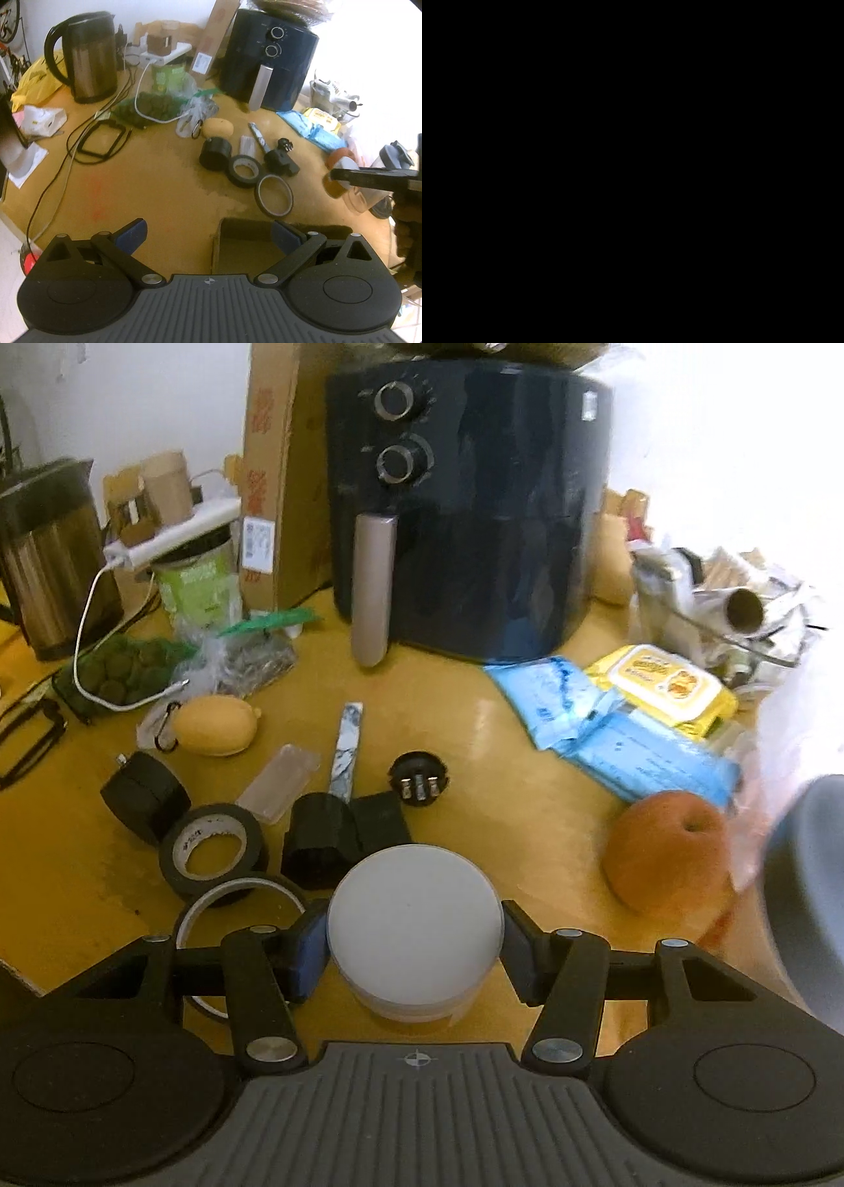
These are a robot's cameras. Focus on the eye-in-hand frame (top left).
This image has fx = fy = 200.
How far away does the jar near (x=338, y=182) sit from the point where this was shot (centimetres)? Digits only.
25.7
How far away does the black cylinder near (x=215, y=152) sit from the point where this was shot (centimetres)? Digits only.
34.2
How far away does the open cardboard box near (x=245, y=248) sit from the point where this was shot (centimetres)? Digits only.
28.9
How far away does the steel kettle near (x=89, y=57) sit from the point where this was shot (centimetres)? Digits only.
37.5
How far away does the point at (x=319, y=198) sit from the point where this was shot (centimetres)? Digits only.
38.4
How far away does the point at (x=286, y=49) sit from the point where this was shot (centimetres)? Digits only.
39.4
